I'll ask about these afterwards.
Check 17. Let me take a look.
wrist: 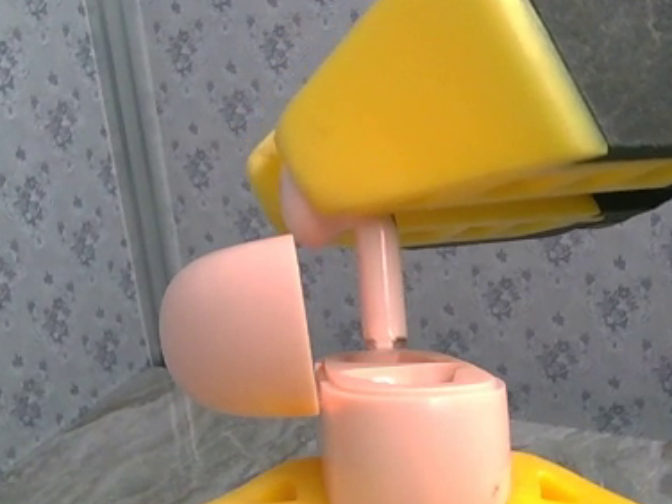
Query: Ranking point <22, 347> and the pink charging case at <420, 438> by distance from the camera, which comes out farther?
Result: point <22, 347>
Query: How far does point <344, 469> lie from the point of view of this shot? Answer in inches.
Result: 3.0
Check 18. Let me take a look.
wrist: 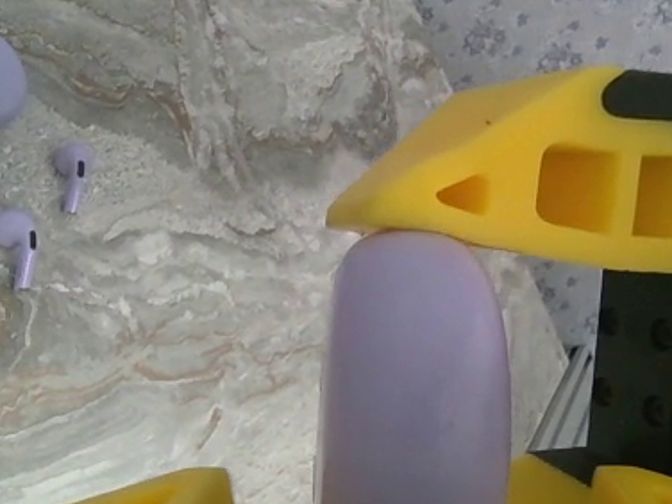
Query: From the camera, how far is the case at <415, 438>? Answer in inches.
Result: 2.8
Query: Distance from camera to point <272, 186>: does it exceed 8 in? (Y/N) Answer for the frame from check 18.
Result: Y.
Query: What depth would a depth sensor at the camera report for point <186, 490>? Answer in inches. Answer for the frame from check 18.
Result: 3.2
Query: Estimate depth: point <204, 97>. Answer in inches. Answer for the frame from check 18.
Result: 16.5
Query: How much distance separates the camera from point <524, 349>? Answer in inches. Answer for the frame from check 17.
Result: 29.0
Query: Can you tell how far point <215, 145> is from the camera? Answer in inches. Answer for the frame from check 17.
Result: 32.0
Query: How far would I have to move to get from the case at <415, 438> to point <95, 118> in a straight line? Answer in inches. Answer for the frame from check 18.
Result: 12.5
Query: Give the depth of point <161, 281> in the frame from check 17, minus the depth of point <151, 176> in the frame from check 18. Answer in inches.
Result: 20.3
